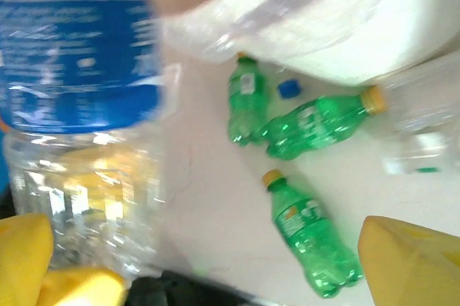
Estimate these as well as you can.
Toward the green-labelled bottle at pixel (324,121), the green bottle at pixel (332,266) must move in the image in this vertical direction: up.
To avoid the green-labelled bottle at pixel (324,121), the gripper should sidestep left.
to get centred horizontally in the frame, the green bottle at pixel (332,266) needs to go left.
